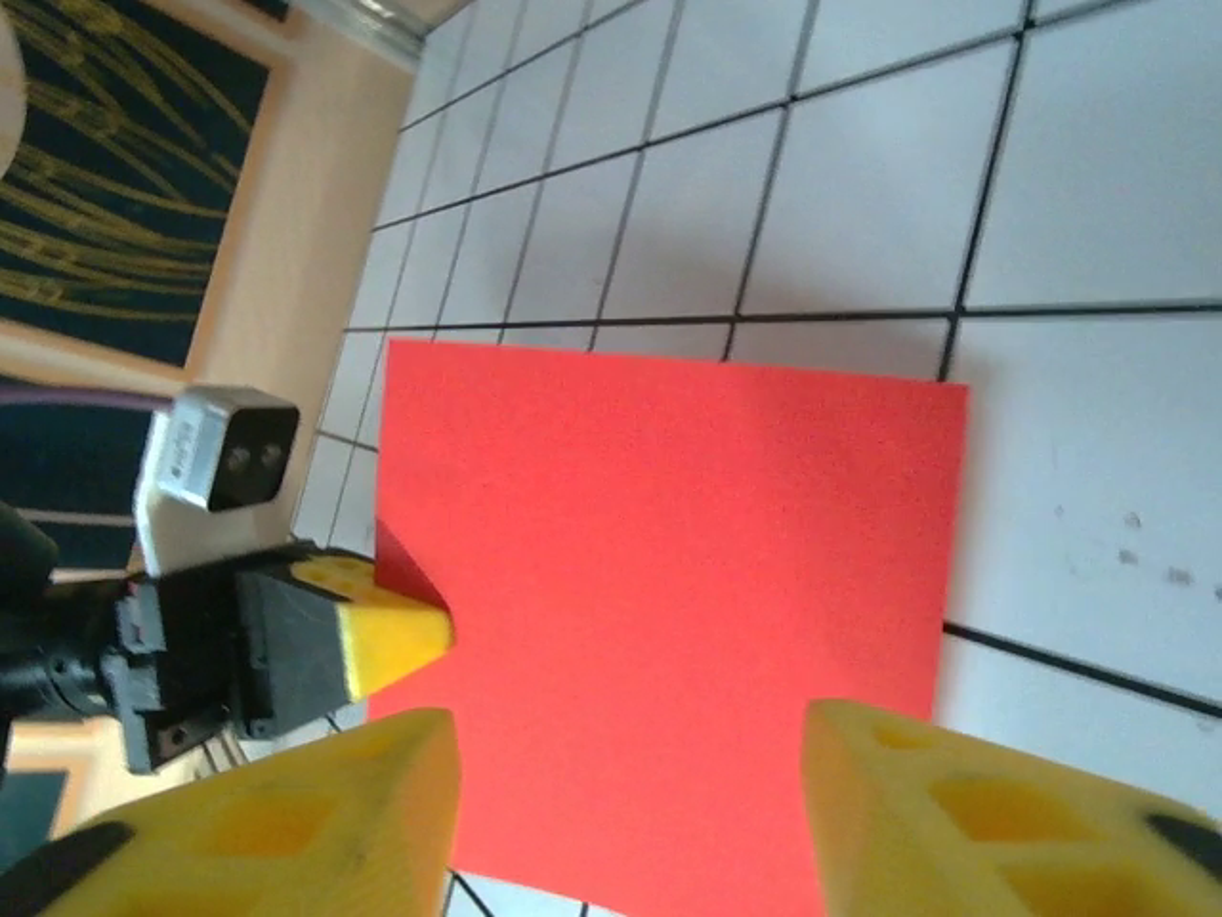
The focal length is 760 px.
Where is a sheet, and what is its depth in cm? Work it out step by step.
Location: (669, 612)
Edges: (453, 622), (940, 660)
Size in pixels = sqrt((940 - 453)**2 + (660 - 622)**2) = 488 px
Actual size ~ 16.0 cm
Distance = focal length * actual size / size in pixels = 760 * 16.0 / 488 = 24.9 cm
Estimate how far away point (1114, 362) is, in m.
0.209
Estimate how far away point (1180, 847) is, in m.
0.058
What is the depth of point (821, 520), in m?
0.226
